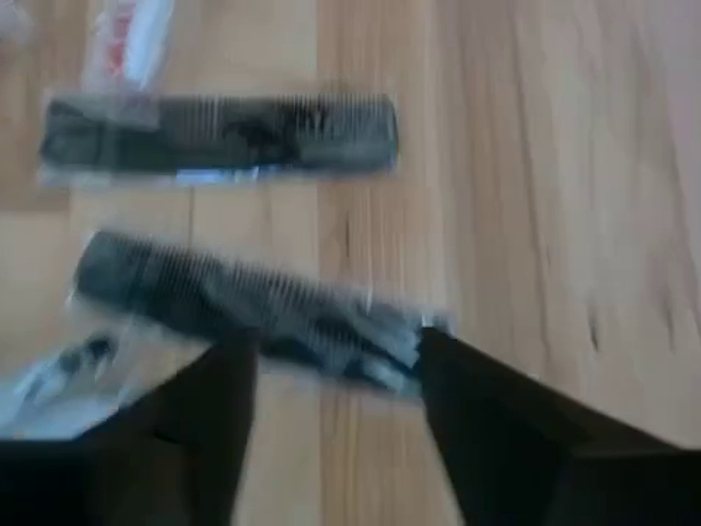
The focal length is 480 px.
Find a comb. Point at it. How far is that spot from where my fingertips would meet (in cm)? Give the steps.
Where the fingertips would meet: at (339, 345), depth ≈ 10.9 cm
Comb: at (136, 138), depth ≈ 16.8 cm
Ahead = object depth - fingertip depth = 16.8 - 10.9 = 5.9 cm
Right of the fingertips ≈ -6.6 cm
Down from the fingertips ≈ -6.3 cm
Total distance = √(ahead² + right² + down²) = √(5.9² + (-6.6)² + (-6.3)²) = 10.9 cm
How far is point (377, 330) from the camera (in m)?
0.155
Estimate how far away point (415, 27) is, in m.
0.178
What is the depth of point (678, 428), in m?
0.152
